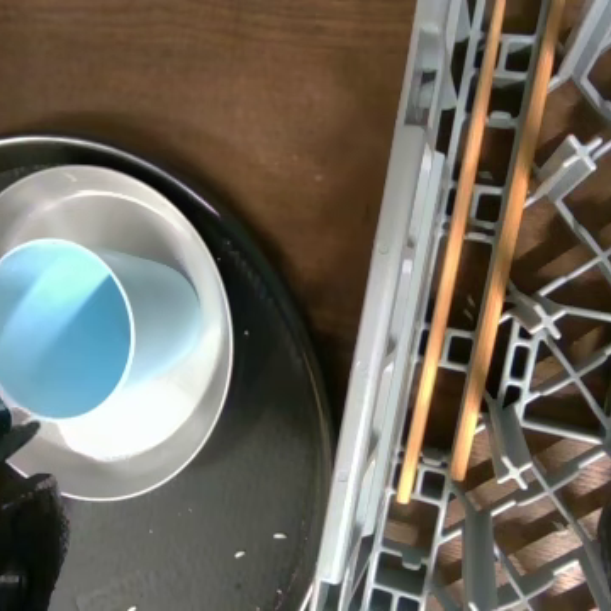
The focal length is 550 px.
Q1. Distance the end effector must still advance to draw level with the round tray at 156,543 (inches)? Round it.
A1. Approx. 6 in.

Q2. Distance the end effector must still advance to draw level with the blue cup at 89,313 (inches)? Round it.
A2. Approx. 7 in.

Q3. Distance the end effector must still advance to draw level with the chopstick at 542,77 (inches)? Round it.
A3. Approx. 7 in.

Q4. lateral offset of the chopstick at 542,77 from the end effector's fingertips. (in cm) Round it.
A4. Right 9 cm.

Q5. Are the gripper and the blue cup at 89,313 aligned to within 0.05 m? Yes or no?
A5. No.

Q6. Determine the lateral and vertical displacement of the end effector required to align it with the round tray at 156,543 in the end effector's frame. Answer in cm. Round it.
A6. Left 10 cm / down 19 cm.

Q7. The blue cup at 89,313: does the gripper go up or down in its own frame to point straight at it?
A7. Down.

